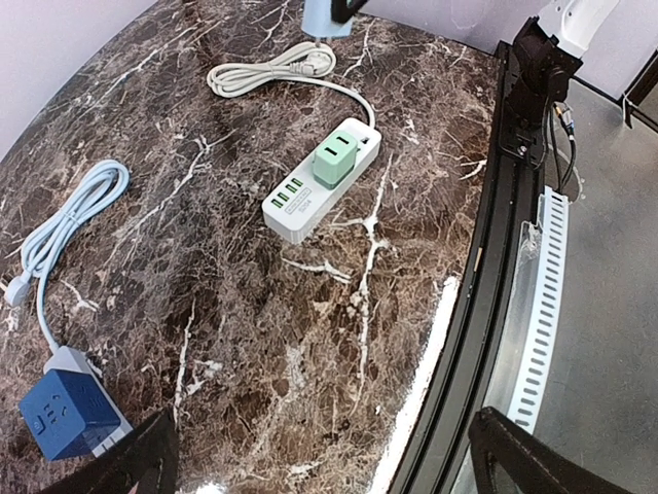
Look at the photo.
Prompt: How should I move — left/right, up/down — so the gripper aims at the blue cube socket at (67,412)? I need it in cm.
Response: Left 20.0 cm; down 11.3 cm

Prompt: how far the strip at (308,197) from gripper fingers
I need it in cm.
Response: 27.6 cm

Prompt: How far must I push the gripper forward so the fingertips line up with the blue cube socket at (67,412)? I need it in cm.
Response: 7.2 cm

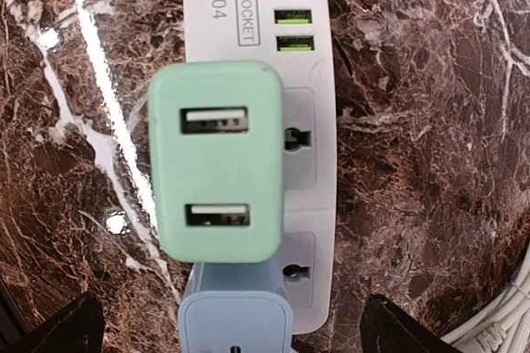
Prompt: How should I move — left/right, up/down — so the gripper aims at the mint-green USB charger at (214,174)? I need it in cm.
Response: Left 0.4 cm; up 6.0 cm

Prompt: how far the light blue charger at (234,334) from gripper fingers
I need it in cm.
Response: 3.0 cm

Prompt: How far must I push the gripper forward so the fingertips line up with the white power strip at (259,23)? I need it in cm.
Response: 4.2 cm

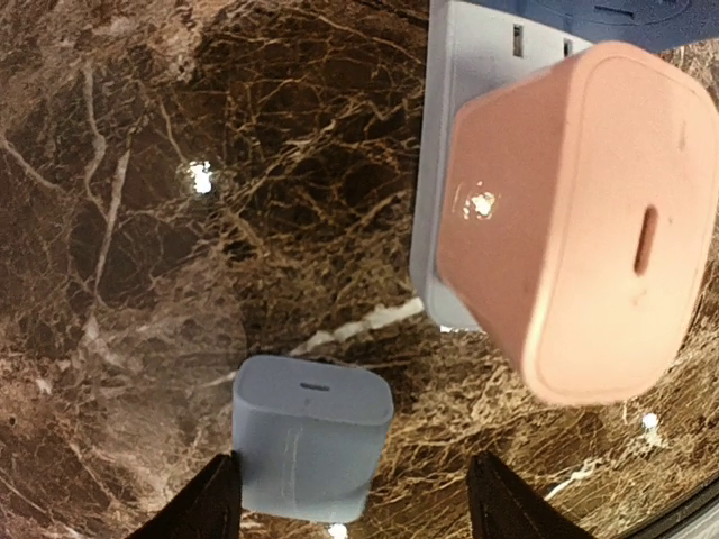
Prompt: How should I move — left/right, up/down — so the gripper aims at the pink plug at (584,225)? I need it in cm.
Response: Right 2.1 cm; up 7.7 cm

Prompt: how far the strip from gripper fingers
I need it in cm.
Response: 7.1 cm

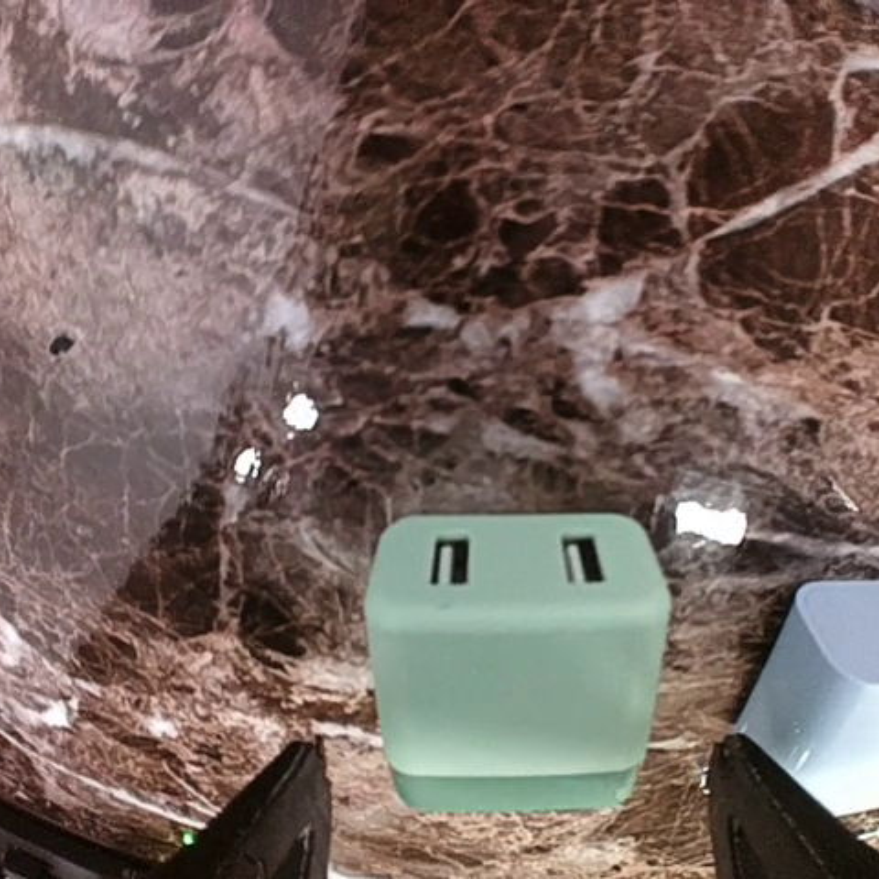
Prompt: How should I move — left/right, up/down — so the gripper aims at the green plug at (515,660)? I need it in cm.
Response: Left 0.2 cm; up 3.1 cm

